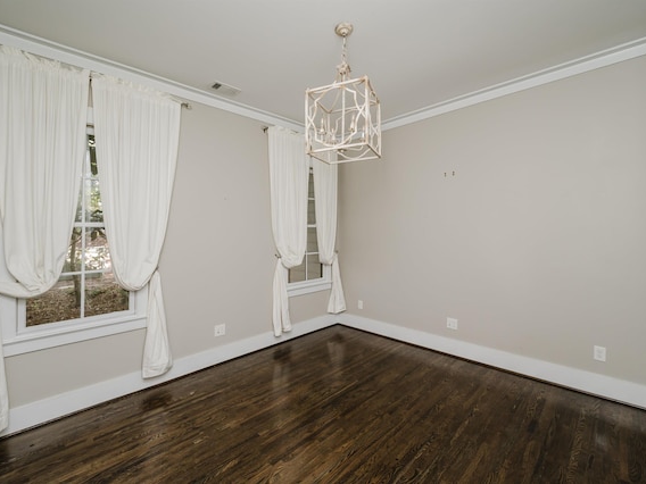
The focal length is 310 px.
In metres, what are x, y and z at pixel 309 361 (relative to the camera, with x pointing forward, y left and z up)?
(3.36, 0.14, -1.32)

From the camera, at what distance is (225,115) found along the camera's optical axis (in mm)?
3402

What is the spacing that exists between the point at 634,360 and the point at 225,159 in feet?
13.6

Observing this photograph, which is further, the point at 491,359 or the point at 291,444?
the point at 491,359

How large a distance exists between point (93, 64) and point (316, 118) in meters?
2.24

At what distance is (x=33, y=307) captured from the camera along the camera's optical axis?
94.2 inches

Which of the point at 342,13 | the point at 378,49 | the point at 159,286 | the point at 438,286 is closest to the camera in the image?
the point at 342,13

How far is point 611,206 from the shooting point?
2.46 meters

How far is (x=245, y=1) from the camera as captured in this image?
1957mm

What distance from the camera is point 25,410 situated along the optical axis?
2.28 m

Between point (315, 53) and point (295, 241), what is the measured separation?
2173mm

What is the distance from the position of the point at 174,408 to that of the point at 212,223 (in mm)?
1748

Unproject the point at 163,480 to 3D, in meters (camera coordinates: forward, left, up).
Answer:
(1.79, 0.91, -1.37)

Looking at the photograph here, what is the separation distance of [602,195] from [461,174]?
1230mm

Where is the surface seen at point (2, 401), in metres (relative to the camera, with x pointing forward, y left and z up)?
(2.15, 2.17, -1.09)

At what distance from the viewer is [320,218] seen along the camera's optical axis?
14.1 feet

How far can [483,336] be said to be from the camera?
3200mm

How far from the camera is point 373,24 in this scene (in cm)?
213

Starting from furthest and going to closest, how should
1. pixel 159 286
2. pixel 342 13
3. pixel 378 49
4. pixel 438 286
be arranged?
pixel 438 286
pixel 159 286
pixel 378 49
pixel 342 13

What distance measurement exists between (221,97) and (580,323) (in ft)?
13.4

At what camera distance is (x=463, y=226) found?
10.9 feet

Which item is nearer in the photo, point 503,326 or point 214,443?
point 214,443
